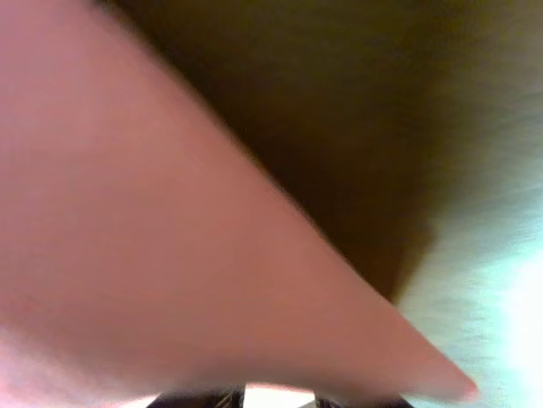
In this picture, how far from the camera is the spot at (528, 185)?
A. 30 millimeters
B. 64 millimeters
B.
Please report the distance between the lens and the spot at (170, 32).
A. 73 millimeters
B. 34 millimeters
A.
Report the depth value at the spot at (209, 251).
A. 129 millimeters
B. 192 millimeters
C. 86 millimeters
C.
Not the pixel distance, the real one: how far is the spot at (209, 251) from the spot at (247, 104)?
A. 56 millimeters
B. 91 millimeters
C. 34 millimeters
C.
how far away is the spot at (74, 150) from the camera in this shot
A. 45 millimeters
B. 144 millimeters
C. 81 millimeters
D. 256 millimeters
C.
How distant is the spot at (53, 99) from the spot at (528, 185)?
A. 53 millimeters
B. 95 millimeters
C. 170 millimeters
B.
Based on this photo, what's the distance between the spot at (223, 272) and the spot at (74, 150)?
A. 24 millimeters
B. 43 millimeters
B.
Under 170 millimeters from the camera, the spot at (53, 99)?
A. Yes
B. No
A.
